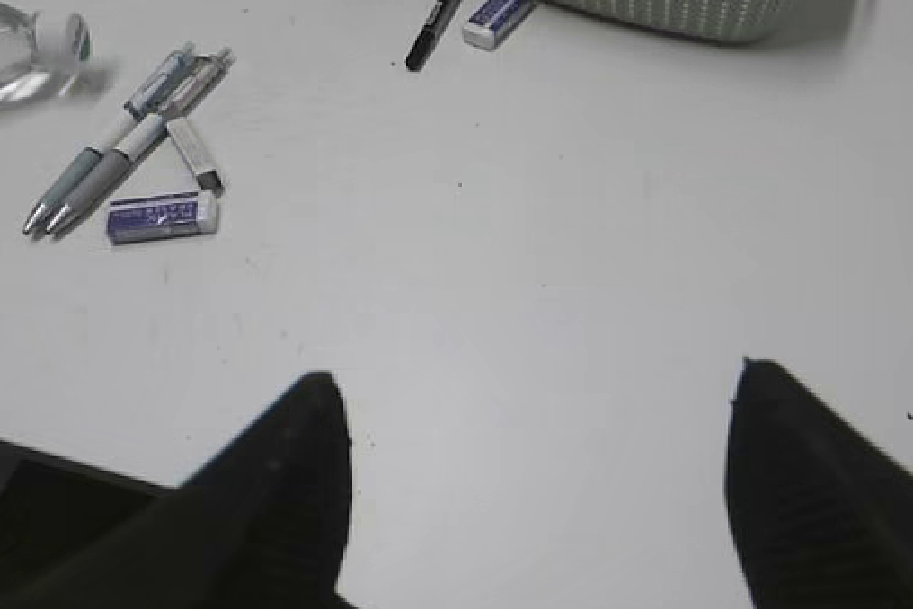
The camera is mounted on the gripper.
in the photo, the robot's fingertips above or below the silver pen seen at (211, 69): below
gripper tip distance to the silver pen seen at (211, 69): 0.441m
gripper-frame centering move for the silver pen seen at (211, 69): left 0.179m; down 0.041m
